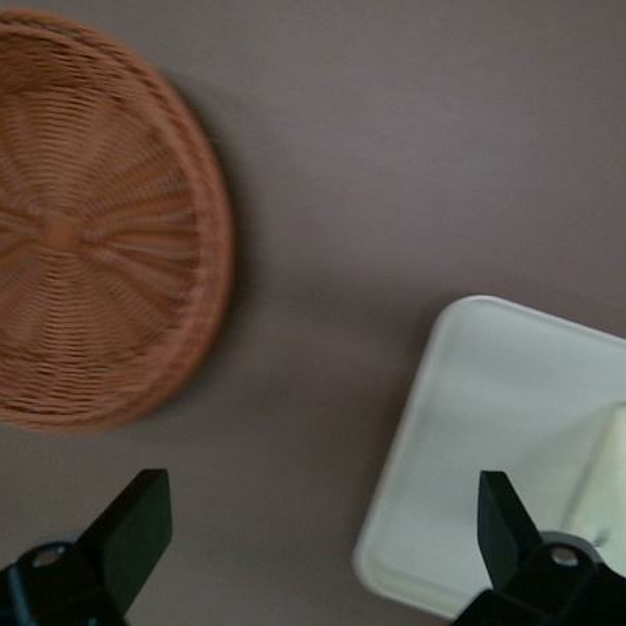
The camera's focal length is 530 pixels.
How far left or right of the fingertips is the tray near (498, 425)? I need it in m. Roughly 0.115 metres to the right for the tray near (498, 425).
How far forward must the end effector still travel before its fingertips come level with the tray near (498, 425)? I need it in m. About 0.231 metres along the axis.
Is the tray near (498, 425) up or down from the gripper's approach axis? In the gripper frame, the vertical direction toward the tray near (498, 425) is down.
